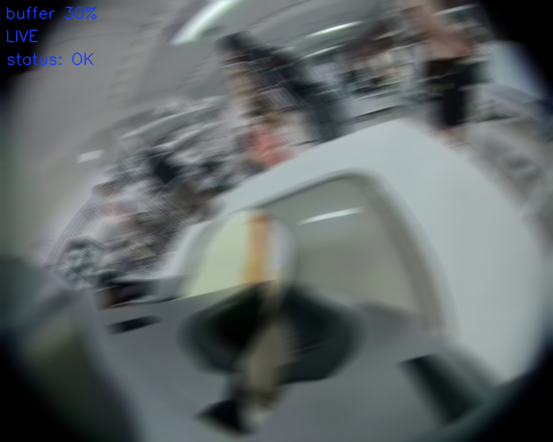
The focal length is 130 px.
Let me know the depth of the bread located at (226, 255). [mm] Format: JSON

{"estimate_mm": 131}

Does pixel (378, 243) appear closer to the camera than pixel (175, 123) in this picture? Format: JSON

{"estimate": true}

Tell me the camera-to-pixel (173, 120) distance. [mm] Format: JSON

{"estimate_mm": 1508}

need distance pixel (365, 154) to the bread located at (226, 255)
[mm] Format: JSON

{"estimate_mm": 259}

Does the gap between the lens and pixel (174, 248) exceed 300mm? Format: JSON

{"estimate": true}

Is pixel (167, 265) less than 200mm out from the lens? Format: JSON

{"estimate": false}

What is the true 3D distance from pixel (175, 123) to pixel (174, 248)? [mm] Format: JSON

{"estimate_mm": 2604}

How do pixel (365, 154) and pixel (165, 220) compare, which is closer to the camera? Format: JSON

{"estimate": "pixel (365, 154)"}

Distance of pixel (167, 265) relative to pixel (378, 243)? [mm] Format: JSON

{"estimate_mm": 547}

